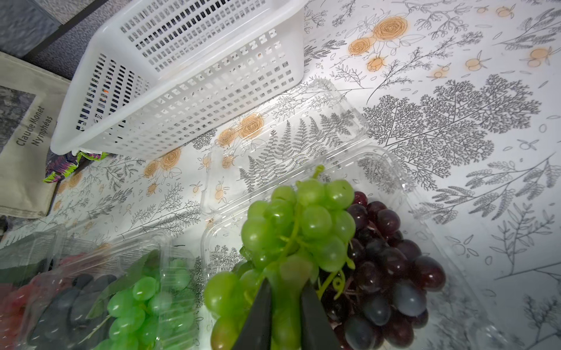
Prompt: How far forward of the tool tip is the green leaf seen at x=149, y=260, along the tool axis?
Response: ~6.8 centimeters

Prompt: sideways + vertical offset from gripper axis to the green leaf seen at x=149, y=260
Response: 12.6 centimeters to the left, 6.0 centimeters down

